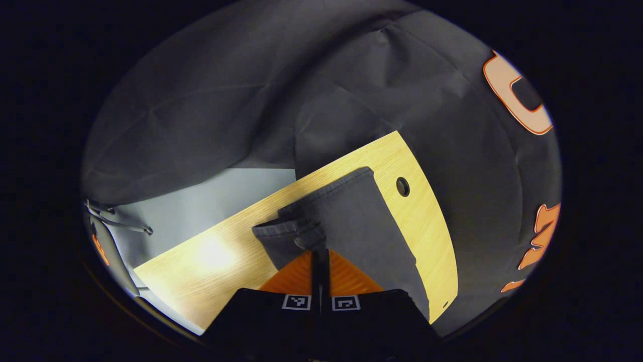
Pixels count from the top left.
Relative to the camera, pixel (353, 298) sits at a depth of 63 millimetres.
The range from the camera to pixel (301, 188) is 247 millimetres.
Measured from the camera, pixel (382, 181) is 322 millimetres away.
